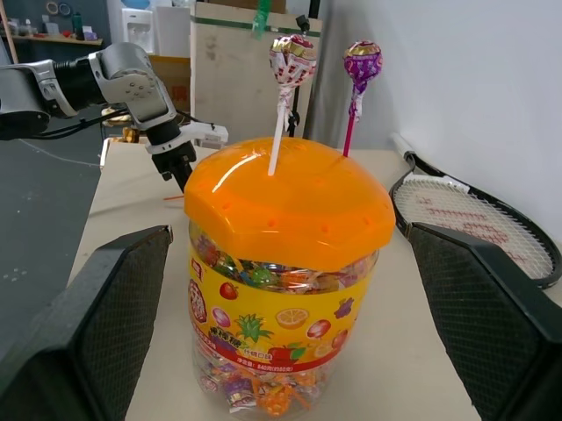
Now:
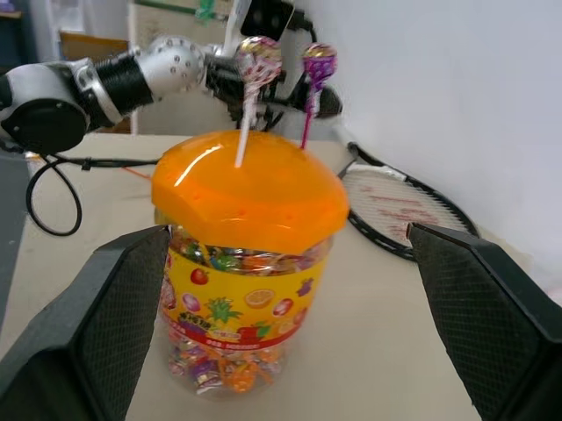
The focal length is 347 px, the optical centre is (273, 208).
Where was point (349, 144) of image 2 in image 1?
[407, 153]
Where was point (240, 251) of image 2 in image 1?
[273, 266]
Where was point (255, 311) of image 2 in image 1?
[287, 332]
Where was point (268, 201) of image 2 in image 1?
[301, 212]
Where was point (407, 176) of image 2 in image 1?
[470, 188]
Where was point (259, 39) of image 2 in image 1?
[291, 38]
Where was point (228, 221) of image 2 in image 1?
[257, 233]
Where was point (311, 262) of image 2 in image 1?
[354, 280]
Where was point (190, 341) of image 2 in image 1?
[221, 357]
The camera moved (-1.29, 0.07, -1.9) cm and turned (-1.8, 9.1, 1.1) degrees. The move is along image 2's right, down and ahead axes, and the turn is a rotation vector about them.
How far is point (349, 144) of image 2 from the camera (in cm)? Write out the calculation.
In image 1: (407, 153)
Lens distortion: small
With the camera's turn undone = (407, 153) rotated by (1.8, -9.1, -1.1) degrees = (346, 143)
Shift in x = 346 - 349 = -3 px, too small to triangulate
Estimated depth ~ 100.4 cm
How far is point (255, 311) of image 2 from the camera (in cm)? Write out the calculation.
In image 1: (287, 332)
Lens distortion: small
With the camera's turn undone = (287, 332) rotated by (1.8, -9.1, -1.1) degrees = (234, 321)
Shift in x = 234 - 255 = -21 px
Pixels from centre = 234 - 273 = -39 px
Depth = (focal length * move right - pixels from centre * move ahead) / shift = (347 * (-1.29) - (-39) * (-1.9)) / (-21) = (-447.63 - 74.1) / (-21) = -521.73 / (-21) = 24.8 cm
